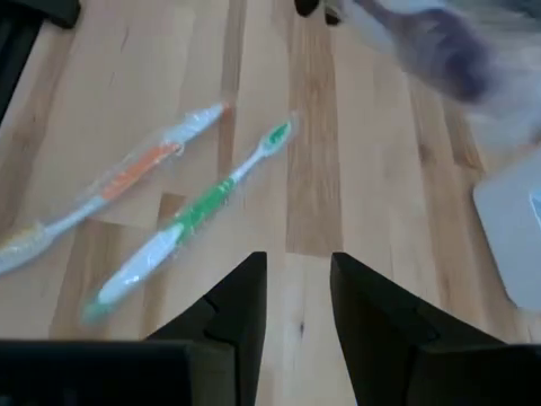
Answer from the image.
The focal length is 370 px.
Input: The toothbrush at (18, 249) is to the right of the end effector, true? Write 1 for yes and 0 for no.
Output: 0
Input: Suppose you drive the end effector forward by 0.037 m. Would you still come up short of the toothbrush at (18, 249)? Write 1 for yes and 0 for no.
Output: 1
